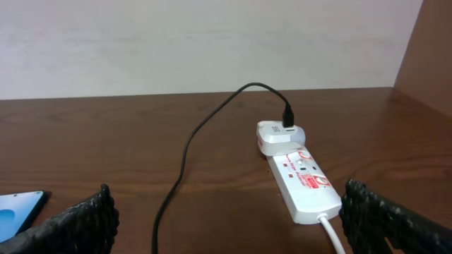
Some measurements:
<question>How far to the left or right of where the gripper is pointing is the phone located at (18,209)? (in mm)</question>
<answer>Something like 256 mm left.</answer>
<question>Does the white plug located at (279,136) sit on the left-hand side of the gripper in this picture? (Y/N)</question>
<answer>N</answer>
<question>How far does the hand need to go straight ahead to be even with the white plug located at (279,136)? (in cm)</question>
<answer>It's 22.7 cm.</answer>
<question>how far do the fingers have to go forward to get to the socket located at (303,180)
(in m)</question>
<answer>About 0.174 m, forward only.</answer>
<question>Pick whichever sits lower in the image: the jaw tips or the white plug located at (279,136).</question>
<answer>The jaw tips are lower in the image.</answer>
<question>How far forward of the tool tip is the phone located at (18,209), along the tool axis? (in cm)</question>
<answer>14.0 cm.</answer>
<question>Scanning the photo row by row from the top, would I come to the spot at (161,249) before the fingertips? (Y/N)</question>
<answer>N.</answer>
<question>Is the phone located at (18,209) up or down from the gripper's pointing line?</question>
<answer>In the gripper frame, the vertical direction toward the phone located at (18,209) is down.</answer>
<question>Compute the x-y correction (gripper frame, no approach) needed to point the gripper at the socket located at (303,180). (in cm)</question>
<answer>In the gripper frame, pointing the fingers straight at the socket located at (303,180) calls for a shift of 10.4 cm right and 12.0 cm down.</answer>
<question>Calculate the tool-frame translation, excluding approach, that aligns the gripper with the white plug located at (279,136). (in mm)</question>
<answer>It's 79 mm right and 82 mm down in the gripper's frame.</answer>
